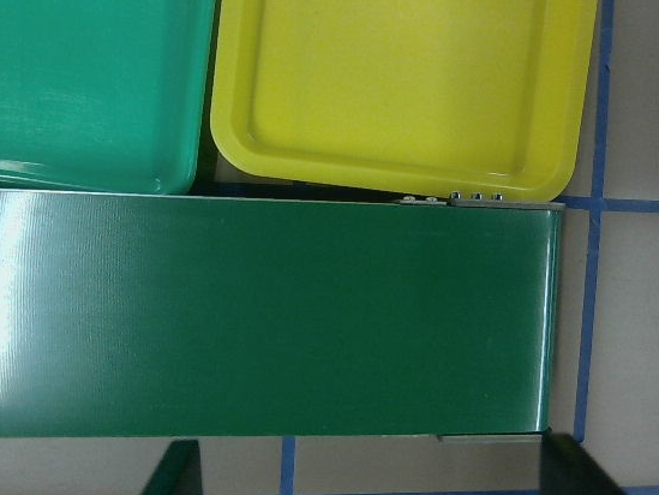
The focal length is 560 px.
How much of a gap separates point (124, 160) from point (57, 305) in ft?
0.383

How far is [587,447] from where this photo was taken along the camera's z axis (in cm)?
45.7

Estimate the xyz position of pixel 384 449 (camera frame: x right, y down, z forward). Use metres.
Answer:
(0.043, 0.158, 0.436)

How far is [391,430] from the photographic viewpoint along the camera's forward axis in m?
0.360

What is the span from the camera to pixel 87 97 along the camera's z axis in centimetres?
39.0

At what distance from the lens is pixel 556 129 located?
41.0 cm

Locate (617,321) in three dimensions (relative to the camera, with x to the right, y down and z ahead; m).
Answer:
(0.232, 0.060, 0.451)

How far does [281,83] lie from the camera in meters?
0.405

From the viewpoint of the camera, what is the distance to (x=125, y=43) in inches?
15.37

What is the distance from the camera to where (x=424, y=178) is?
0.397m

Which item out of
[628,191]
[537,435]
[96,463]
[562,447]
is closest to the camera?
[562,447]

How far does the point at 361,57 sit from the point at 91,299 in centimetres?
25.1

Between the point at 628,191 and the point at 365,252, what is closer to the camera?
the point at 365,252

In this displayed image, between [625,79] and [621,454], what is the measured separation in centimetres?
30.3

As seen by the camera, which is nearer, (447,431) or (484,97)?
(447,431)

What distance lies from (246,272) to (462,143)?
196mm

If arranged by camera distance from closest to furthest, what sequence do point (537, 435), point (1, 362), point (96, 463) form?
point (1, 362) → point (537, 435) → point (96, 463)

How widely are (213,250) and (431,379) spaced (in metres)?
0.162

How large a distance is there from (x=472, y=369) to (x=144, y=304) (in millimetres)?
212

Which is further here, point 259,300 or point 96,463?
point 96,463

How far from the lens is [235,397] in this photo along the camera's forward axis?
349mm

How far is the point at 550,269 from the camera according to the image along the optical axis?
36.8cm

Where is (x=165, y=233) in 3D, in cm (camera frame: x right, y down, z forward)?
(-10.0, -0.8, 33.8)
